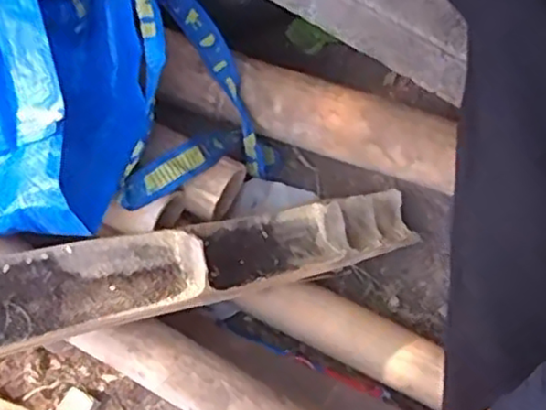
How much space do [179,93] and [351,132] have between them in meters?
0.195

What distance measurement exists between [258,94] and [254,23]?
0.132 m

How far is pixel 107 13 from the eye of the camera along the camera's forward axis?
2.231ft

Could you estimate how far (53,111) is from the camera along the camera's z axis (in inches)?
23.58

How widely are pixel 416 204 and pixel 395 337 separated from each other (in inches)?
7.02

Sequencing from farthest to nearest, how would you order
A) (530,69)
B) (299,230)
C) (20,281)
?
1. (299,230)
2. (20,281)
3. (530,69)

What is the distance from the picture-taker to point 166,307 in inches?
23.48

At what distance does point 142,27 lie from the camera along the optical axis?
655 millimetres

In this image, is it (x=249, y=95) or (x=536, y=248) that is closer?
(x=536, y=248)

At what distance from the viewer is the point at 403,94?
0.841m

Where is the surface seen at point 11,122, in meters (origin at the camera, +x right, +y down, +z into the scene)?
(-0.233, -0.073, 0.614)

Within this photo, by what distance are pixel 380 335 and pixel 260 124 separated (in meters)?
0.267

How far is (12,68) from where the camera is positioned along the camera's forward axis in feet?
1.972

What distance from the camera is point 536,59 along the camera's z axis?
33.5 centimetres

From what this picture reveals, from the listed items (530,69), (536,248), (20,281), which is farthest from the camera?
(20,281)

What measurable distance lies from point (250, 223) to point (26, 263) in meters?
0.228

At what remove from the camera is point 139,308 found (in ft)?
1.940

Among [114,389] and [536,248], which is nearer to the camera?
[536,248]

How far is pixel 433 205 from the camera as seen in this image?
2.618 ft

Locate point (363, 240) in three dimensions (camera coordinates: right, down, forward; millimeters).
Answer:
(101, 40, 734)

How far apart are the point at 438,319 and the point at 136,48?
1.429 feet

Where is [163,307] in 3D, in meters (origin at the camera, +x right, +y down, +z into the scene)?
(-0.098, 0.092, 0.596)
